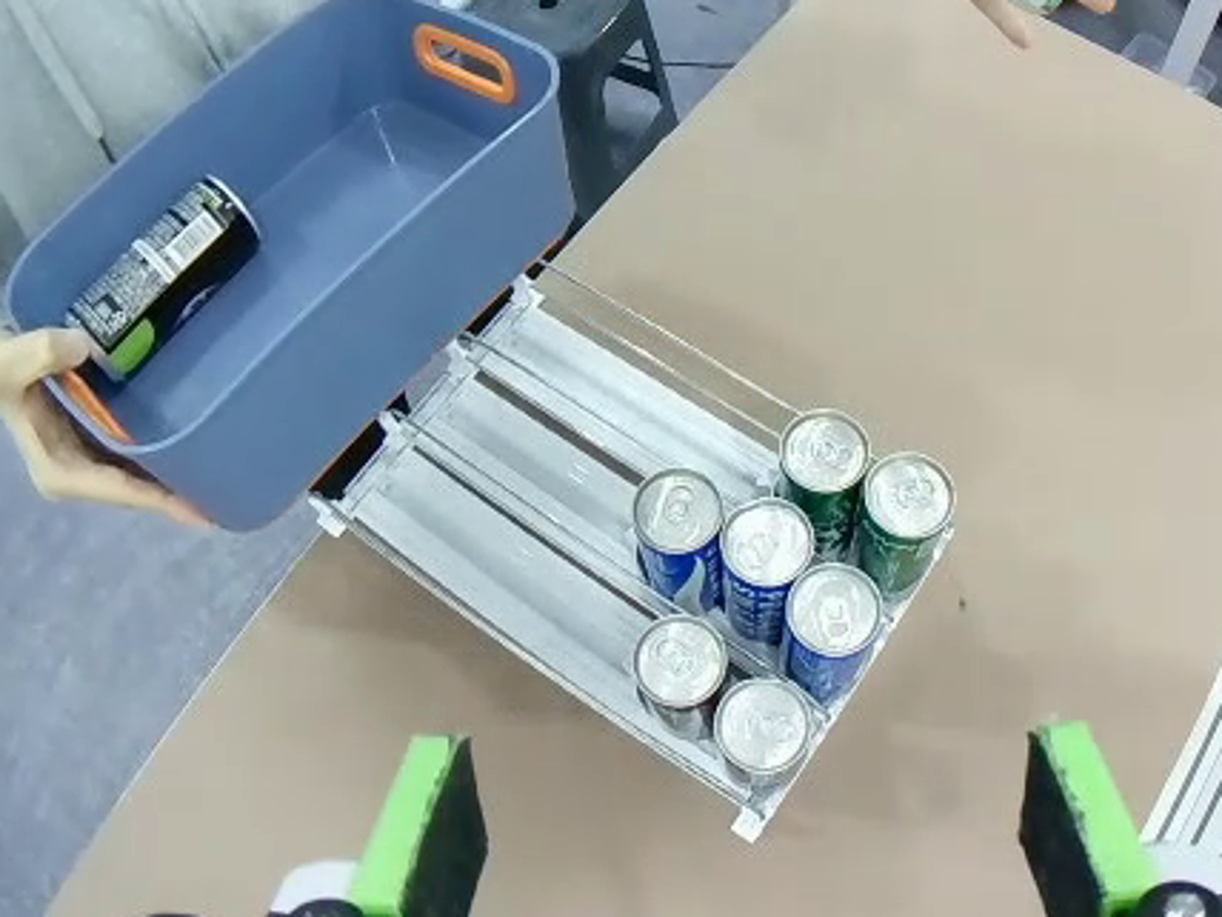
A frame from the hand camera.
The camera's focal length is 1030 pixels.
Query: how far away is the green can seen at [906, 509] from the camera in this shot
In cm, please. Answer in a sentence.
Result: The distance from the camera to the green can seen at [906, 509] is 56.5 cm.
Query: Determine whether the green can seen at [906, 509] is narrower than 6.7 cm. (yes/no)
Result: yes
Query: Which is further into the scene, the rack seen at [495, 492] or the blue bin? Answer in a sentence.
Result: Between the blue bin and the rack seen at [495, 492], the one that lies farther from the camera is the rack.
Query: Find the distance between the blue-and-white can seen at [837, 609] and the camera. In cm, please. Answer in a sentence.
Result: The blue-and-white can seen at [837, 609] lies at roughly 54.1 cm from the camera.
